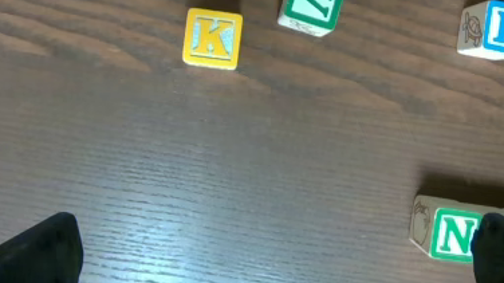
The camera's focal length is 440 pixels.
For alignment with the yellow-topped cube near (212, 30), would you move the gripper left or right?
Left

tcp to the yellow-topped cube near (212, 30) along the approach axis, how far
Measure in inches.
6.2 in

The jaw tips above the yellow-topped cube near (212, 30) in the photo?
No

